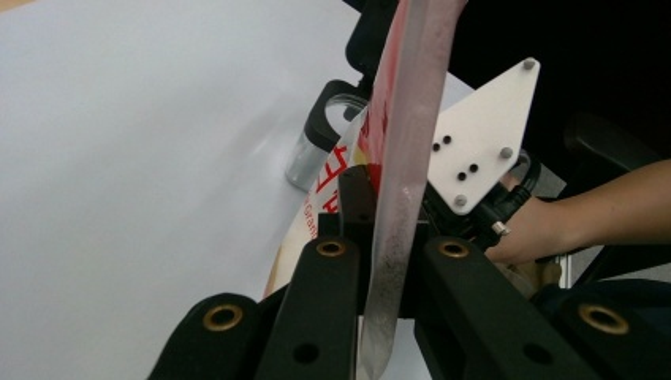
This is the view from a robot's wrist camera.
Query: Depth of the jar at x=323, y=133 from the viewer?
Result: Maybe 26.5 cm.
Query: Find the depth of pixel x=197, y=65.
Result: About 35.8 cm from the camera.
Query: what is distance between the jar at x=323, y=133 and the pouch at x=399, y=159
Result: Roughly 20.1 cm.
Query: Please report the distance between the lens and pixel x=464, y=227.
Result: Roughly 18.0 cm from the viewpoint.
